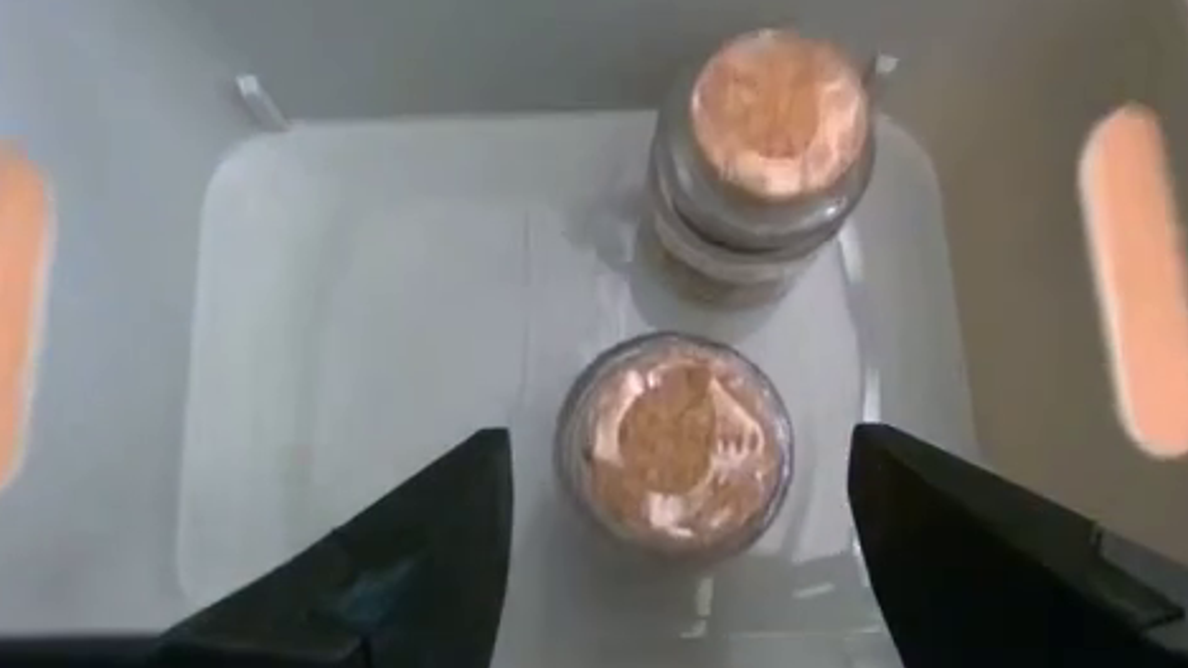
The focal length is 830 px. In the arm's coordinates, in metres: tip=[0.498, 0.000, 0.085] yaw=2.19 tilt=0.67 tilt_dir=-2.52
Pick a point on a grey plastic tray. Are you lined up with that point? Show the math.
Grey plastic tray: pixel (39, 52)
Where the gripper would land if lowered vertically: (665, 485)
Error right in the picture: about -0.107 m
Error up in the picture: about 0.072 m
Picture right, in the arm's axes = (cos(yaw), sin(yaw)) = (cos(2.19), sin(2.19)) = (-0.580, 0.814)
Picture up, in the arm's axes = (-sin(yaw), cos(yaw)) = (-0.814, -0.580)
Move = error right * picture right + error up * picture up = -0.107 * (-0.580, 0.814) + 0.072 * (-0.814, -0.580) = (0.003, -0.129) m
New position = tip + move = (0.498, 0.000) + (0.003, -0.129) = (0.501, -0.129) m
Length of the move = sqrt(0.003^2 + (-0.129)^2) = 0.129 m
Lined up (within 0.02 m)? 0.129 >= 0.02, so no
